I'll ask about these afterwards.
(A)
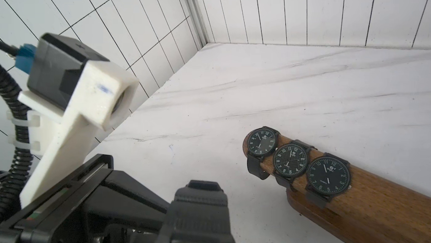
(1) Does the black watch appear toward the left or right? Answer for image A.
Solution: right
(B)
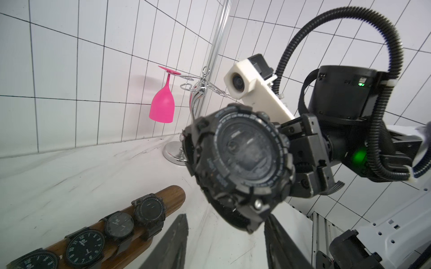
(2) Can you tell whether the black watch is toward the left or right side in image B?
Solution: left
